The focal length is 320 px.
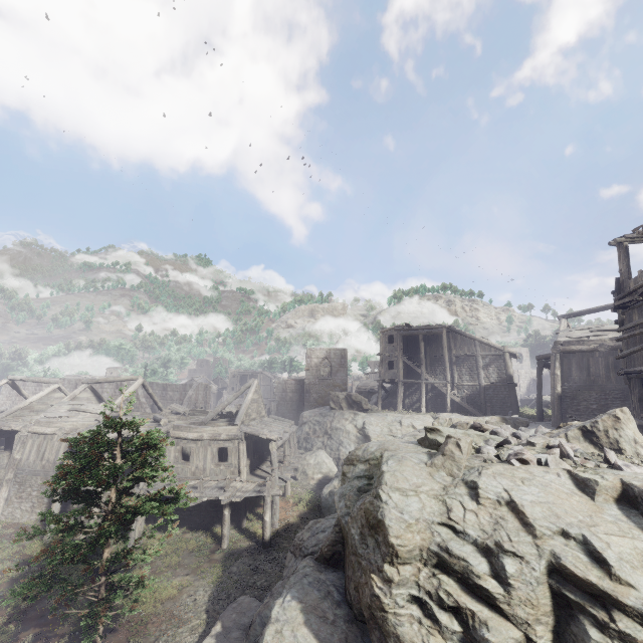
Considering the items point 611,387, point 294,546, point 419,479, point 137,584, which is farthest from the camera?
point 611,387

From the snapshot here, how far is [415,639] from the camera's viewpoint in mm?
5855

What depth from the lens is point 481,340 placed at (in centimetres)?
3169

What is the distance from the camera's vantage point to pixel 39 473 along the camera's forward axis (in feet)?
66.1

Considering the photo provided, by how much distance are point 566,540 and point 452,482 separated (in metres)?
2.17

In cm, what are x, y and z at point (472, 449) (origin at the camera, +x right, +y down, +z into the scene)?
(448, 379, 952)

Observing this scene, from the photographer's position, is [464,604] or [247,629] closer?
[464,604]

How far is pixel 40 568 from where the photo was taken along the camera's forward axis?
49.4 ft

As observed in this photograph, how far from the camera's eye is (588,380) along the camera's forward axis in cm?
2053

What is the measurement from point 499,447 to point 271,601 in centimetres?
889

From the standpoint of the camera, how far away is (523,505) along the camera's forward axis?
21.1 feet

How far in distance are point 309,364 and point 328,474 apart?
2166 centimetres

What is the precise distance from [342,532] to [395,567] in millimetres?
3534

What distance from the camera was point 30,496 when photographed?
1988 cm

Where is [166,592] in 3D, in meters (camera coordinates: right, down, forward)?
(-6.20, 10.81, 12.84)

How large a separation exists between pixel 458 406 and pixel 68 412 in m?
32.3

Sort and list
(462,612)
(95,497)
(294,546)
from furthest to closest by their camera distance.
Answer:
(294,546), (95,497), (462,612)

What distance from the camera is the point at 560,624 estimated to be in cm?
545

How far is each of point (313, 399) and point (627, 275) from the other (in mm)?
37209

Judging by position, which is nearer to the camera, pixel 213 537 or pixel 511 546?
pixel 511 546

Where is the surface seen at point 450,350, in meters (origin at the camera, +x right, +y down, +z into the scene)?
(13.30, 2.95, 33.12)

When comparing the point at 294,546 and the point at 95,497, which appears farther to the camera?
the point at 294,546

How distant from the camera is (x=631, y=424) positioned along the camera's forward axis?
10.3 metres
